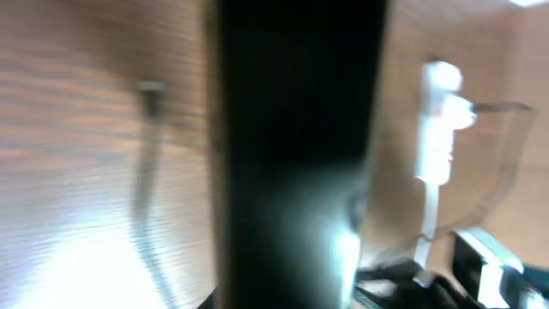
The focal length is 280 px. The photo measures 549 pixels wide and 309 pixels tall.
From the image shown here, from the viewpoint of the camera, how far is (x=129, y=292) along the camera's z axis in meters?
0.236

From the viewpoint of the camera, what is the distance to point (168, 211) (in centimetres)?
25.0

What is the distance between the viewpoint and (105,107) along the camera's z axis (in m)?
0.211

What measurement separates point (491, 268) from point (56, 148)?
314mm

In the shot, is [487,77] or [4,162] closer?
[4,162]

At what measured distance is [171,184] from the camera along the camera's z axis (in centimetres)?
24.9

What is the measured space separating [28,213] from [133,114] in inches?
3.83

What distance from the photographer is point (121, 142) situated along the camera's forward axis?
0.220 metres

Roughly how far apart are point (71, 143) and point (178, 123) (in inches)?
3.15

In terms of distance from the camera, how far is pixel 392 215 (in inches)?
19.46

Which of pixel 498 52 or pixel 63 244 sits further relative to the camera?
pixel 498 52

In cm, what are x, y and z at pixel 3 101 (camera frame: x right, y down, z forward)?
(-17.5, -3.4, 17.6)

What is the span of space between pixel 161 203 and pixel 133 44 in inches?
5.26

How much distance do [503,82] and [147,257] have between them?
910 mm

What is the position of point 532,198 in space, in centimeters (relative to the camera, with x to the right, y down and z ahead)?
(65.0, 11.2, 70.1)

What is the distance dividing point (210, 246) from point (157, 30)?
8.03 inches

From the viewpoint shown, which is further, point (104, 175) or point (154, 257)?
point (154, 257)

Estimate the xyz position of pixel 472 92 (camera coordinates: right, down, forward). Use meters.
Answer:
(0.477, -0.152, 0.673)

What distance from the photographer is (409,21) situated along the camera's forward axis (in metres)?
0.463

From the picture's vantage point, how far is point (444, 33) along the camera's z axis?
550 millimetres

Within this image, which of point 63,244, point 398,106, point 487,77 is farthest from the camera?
point 487,77

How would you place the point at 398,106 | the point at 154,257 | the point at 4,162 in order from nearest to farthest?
1. the point at 4,162
2. the point at 154,257
3. the point at 398,106

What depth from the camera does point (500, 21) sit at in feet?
2.337
